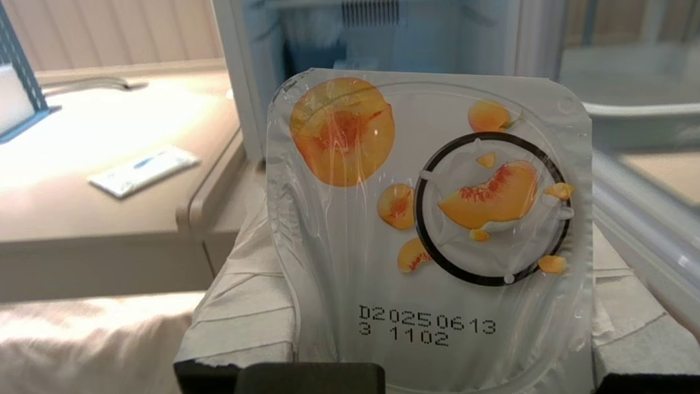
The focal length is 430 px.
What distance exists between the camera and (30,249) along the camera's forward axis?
52.1cm

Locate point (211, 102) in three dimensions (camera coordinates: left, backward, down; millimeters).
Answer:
(281, -892, -193)

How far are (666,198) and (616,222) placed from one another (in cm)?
4.2

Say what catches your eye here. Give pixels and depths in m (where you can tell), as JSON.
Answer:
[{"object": "cup", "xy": [429, 207]}, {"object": "open fridge", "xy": [244, 42], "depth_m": 0.523}, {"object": "door", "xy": [681, 259], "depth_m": 0.297}]

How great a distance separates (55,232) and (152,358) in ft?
1.147

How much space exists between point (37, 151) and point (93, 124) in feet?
0.391

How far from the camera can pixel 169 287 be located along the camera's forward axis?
1.808 feet

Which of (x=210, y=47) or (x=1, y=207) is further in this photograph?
(x=210, y=47)

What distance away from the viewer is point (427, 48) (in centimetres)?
73.0

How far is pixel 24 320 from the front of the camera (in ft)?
2.783

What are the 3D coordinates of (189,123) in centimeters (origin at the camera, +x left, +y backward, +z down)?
(28.9, -79.3, -13.3)

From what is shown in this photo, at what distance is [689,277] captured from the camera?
0.954 ft

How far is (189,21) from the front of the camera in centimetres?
105.0

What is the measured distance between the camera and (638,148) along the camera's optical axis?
557 millimetres

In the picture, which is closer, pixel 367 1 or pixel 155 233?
pixel 155 233

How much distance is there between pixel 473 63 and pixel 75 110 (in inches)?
31.98

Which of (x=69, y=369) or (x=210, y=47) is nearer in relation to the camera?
(x=69, y=369)

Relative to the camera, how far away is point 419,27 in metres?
0.713
